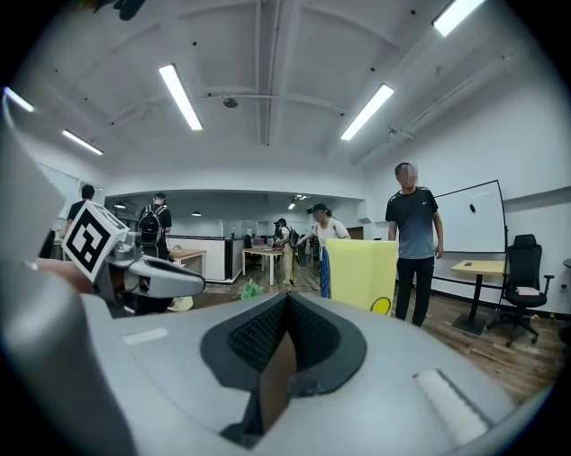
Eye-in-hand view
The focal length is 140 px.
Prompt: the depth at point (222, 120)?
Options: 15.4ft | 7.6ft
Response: 7.6ft

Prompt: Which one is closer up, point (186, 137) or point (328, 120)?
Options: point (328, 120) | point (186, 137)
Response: point (328, 120)

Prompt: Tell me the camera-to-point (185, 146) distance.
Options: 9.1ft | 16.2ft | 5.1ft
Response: 9.1ft

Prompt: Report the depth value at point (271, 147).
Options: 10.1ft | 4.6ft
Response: 10.1ft

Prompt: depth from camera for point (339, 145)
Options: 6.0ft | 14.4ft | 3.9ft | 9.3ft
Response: 9.3ft

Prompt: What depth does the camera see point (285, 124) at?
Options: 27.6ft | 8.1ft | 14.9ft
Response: 8.1ft

